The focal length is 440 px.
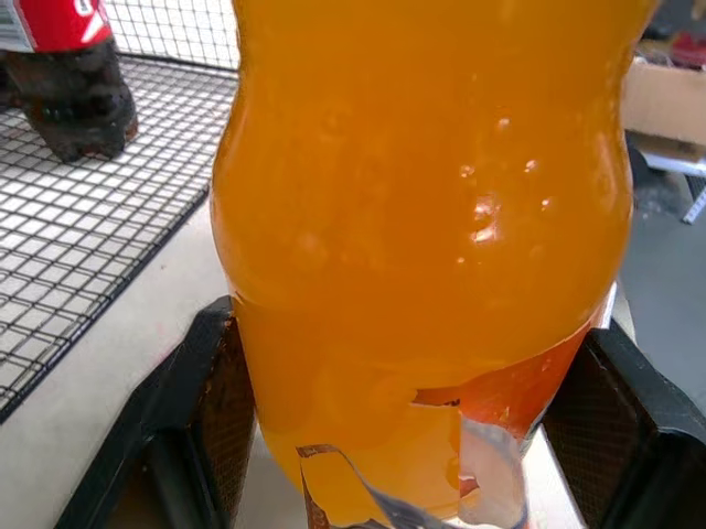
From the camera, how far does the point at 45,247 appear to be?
0.217m

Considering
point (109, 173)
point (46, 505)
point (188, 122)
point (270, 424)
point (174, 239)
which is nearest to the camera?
point (270, 424)

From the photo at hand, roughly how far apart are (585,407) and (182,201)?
0.764ft

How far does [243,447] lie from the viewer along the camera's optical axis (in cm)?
7.6

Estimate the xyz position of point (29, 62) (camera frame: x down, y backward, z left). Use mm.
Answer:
(-103, -216, 161)

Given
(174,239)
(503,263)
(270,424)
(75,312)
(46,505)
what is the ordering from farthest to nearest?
(174,239) > (75,312) > (46,505) > (270,424) > (503,263)

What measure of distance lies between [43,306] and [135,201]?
81 millimetres

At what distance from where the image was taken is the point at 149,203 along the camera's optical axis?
0.247m

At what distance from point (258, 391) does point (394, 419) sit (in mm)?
24

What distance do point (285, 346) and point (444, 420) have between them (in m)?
0.025

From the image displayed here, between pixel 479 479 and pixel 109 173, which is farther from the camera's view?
pixel 109 173

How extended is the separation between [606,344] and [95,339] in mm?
185

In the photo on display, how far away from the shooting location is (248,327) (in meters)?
0.066

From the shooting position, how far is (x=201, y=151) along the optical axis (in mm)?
289

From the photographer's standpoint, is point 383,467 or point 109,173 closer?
point 383,467

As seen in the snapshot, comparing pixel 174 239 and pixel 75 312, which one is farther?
pixel 174 239

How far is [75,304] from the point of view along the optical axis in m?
0.192

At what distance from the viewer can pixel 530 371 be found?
6.3 cm

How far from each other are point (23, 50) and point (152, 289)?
0.137 metres

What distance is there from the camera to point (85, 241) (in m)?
0.221

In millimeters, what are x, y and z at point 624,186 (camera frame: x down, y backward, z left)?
(-11, -61, -39)

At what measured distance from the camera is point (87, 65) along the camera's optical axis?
232 millimetres

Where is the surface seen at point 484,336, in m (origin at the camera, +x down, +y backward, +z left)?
(0.009, -0.055, -0.017)
